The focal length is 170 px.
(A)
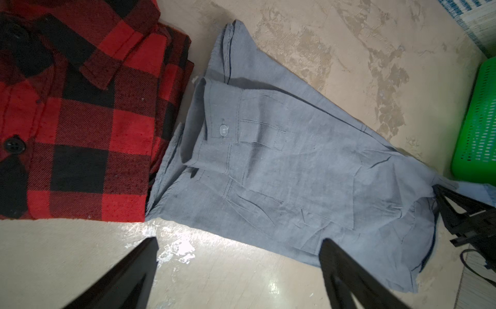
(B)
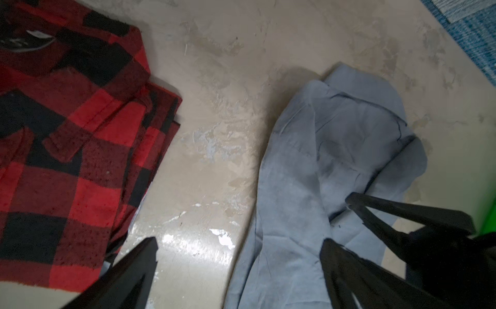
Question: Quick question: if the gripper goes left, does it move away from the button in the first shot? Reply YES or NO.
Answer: NO

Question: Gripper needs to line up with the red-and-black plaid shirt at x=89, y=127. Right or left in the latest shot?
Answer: left

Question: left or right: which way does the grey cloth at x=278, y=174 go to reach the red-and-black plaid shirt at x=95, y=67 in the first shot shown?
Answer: left

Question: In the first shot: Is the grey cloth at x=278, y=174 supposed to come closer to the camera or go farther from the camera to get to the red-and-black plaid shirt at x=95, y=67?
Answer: closer

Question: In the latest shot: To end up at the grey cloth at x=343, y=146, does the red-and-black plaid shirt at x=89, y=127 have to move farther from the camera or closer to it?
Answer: farther

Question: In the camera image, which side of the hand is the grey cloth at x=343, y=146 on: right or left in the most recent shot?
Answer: right

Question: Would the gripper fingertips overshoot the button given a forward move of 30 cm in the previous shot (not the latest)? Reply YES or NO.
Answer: YES

